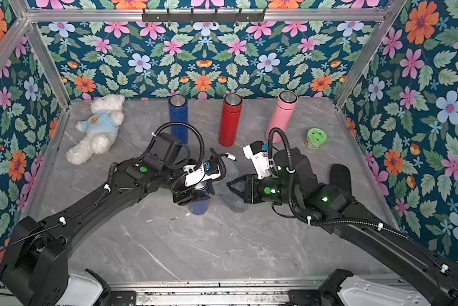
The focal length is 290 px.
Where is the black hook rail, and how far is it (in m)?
(192, 17), 0.935 m
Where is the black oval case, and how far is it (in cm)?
(340, 175), 98.8 cm
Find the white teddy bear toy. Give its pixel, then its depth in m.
(98, 131), 1.033 m
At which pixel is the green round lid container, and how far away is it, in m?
(316, 138), 1.044 m
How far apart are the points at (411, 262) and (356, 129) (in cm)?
81.4
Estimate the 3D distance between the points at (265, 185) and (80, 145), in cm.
66.3
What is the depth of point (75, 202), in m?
0.948
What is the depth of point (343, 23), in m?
0.991
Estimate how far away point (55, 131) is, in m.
1.185
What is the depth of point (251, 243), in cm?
86.0
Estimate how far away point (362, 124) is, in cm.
112.1
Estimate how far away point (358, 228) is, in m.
0.503
